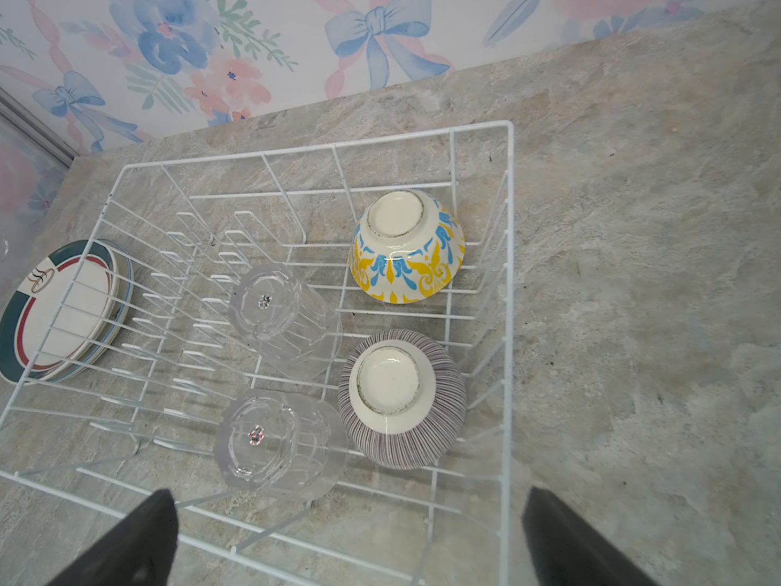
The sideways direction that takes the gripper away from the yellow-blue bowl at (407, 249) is left.
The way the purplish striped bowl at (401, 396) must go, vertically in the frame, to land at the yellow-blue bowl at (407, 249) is up.
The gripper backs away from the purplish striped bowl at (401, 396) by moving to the left.
